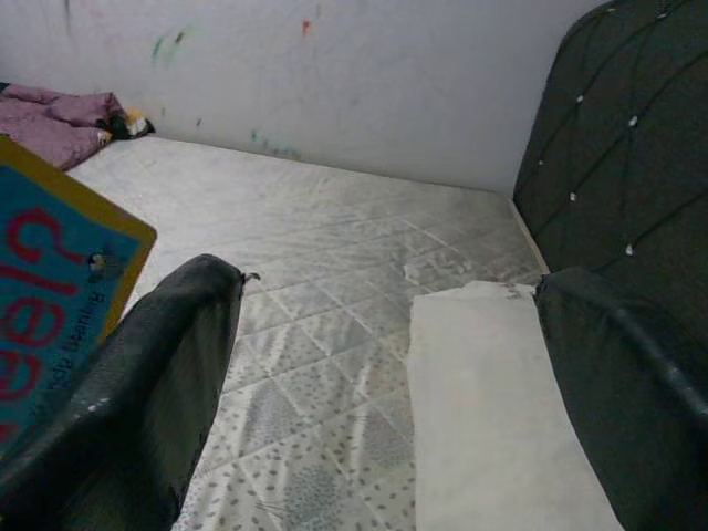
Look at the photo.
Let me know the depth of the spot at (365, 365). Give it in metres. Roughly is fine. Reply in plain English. In camera coordinates, the spot at (365, 365) has a depth of 0.69 m.
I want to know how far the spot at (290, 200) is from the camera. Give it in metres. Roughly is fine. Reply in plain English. Measured from the camera, the spot at (290, 200) is 1.18 m away.
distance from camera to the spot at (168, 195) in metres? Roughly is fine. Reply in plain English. The scene depth at the spot at (168, 195) is 1.11 m.
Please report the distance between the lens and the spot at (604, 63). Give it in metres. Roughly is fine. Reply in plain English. The spot at (604, 63) sits 0.91 m from the camera.
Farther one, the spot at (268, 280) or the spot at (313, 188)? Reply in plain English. Comparing the spot at (268, 280) with the spot at (313, 188), the object at greater depth is the spot at (313, 188).
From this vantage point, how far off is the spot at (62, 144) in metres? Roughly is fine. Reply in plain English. The photo places the spot at (62, 144) at a depth of 1.23 m.
